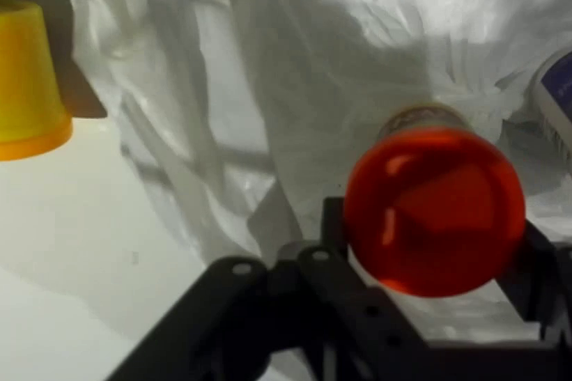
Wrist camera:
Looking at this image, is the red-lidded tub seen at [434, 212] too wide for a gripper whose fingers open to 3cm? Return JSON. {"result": true}
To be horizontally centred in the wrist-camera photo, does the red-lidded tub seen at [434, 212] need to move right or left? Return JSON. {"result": "left"}
